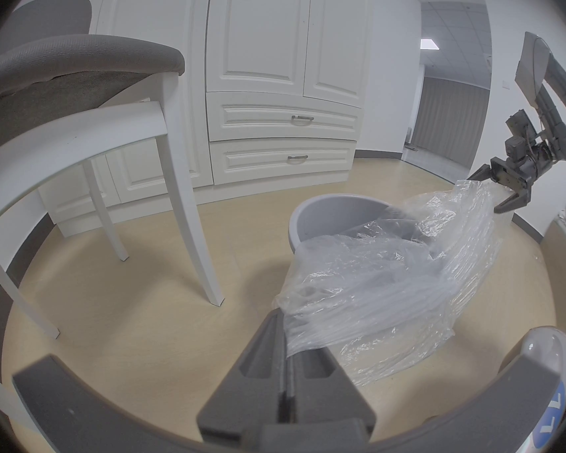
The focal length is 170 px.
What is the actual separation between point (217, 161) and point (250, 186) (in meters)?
0.195

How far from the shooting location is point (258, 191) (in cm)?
81.8

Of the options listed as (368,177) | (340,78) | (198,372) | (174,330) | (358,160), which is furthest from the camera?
(358,160)

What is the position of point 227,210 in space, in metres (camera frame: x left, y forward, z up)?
(0.230, 0.690, 0.066)

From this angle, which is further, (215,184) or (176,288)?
(215,184)

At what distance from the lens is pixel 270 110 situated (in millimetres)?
603

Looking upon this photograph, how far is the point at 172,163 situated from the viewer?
0.173 m

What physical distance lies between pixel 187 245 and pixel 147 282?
0.269 meters

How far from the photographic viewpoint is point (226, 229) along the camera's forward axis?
0.582m

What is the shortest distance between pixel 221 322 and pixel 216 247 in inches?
9.71

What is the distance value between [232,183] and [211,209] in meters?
0.145

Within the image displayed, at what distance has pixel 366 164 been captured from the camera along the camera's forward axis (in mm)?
1492

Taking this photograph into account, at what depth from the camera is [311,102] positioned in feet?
2.126

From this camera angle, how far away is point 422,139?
14.357ft

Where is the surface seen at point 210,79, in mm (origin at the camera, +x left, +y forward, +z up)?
(253, 451, 509)

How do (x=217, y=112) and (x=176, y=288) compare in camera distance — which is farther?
(x=217, y=112)

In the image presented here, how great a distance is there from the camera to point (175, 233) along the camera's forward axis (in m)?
0.551

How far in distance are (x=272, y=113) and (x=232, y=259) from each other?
1.880ft

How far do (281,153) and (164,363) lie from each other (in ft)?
2.664

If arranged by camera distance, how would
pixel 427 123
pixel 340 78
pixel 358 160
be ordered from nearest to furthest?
pixel 340 78 → pixel 358 160 → pixel 427 123

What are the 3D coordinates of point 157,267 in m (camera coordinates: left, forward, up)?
(0.359, 0.420, -0.118)

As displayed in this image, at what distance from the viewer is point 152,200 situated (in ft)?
1.976

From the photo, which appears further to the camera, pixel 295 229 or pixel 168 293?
pixel 168 293
